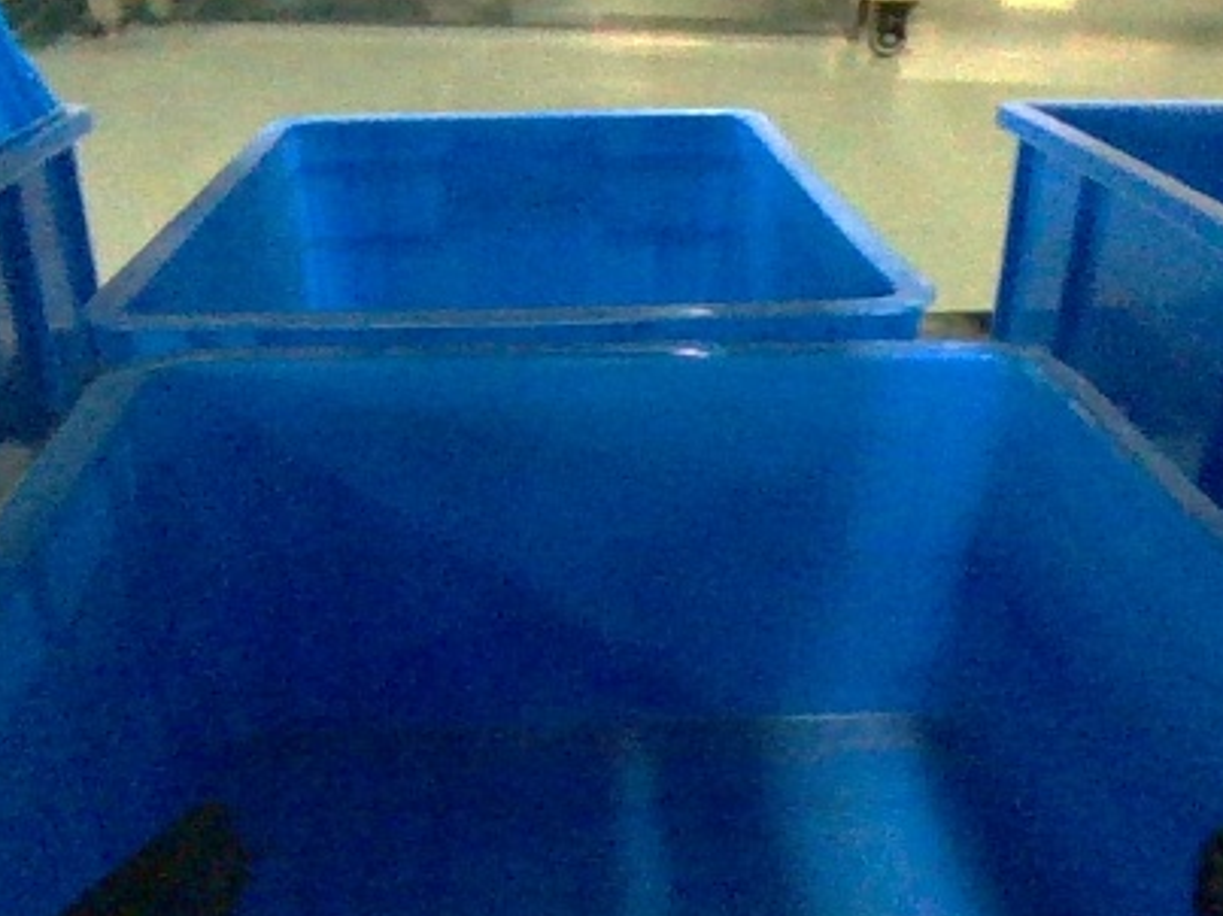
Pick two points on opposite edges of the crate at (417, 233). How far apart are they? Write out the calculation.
Actual size: about 32.1 cm
Opposite edges: (150, 242), (860, 220)
Size in the image = sqrt((860 - 150)^2 + (242 - 220)^2) = 710 px
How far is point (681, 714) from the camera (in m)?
0.490
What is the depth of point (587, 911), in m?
0.408
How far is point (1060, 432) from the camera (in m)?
0.388
